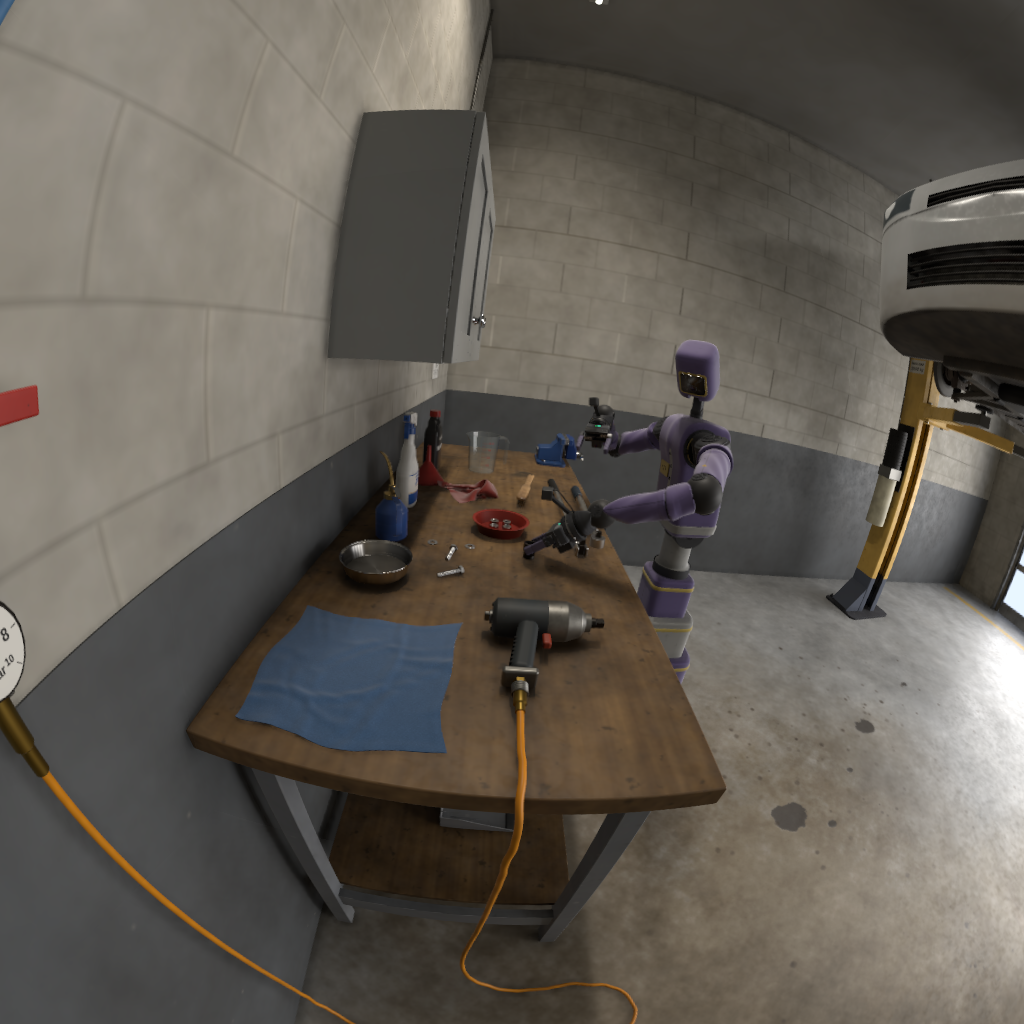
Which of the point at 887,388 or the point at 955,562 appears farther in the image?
the point at 955,562

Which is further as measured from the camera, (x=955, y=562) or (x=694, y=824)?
(x=955, y=562)

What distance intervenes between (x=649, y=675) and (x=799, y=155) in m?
3.800

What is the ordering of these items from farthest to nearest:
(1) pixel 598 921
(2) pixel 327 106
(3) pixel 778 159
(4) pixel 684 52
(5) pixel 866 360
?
(5) pixel 866 360, (3) pixel 778 159, (4) pixel 684 52, (1) pixel 598 921, (2) pixel 327 106

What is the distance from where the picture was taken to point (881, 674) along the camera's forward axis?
76.39 inches

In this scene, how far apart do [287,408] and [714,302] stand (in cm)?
279.8

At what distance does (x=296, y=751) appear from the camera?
432 mm

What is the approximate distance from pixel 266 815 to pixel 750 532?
134.31 inches

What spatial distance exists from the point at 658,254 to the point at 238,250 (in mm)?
2707

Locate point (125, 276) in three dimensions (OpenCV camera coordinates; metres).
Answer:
(-0.363, -0.221, 0.256)

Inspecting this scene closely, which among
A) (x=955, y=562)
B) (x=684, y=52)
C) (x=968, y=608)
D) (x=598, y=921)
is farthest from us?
(x=955, y=562)

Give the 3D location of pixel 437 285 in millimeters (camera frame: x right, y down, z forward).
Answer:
(-143, -435, 762)

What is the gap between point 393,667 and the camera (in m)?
0.609

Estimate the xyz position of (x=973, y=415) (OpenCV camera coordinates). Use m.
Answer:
(2.467, -0.516, 1.378)

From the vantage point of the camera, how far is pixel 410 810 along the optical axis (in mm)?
963

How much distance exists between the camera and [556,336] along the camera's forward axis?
2.600 meters

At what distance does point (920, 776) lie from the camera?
1163mm

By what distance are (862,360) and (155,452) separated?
404.1cm

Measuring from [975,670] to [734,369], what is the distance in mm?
3069

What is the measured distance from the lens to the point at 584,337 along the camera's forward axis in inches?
102.41

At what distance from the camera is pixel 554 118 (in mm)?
2058

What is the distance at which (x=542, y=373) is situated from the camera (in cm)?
268.2

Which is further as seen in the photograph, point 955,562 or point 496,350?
point 955,562
